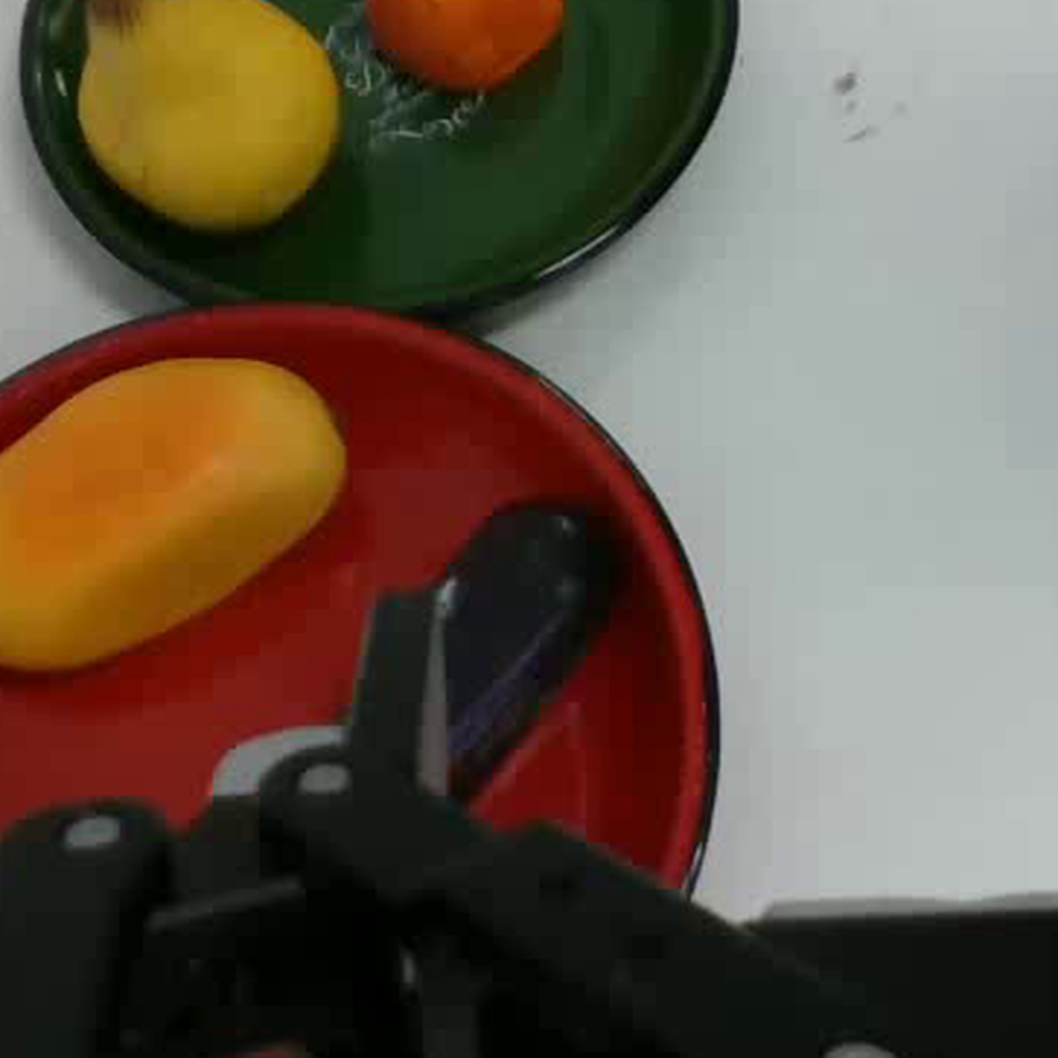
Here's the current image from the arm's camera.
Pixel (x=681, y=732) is 4 centimetres above the table.
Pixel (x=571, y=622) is 4 centimetres above the table.
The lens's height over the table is 46 centimetres.
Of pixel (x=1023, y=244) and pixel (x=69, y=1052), pixel (x=69, y=1052) is higher.
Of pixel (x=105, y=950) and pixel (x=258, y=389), pixel (x=105, y=950) is higher.
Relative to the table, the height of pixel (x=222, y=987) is 33 centimetres.
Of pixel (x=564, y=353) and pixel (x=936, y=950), pixel (x=564, y=353) is lower.
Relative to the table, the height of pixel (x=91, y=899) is 34 centimetres.
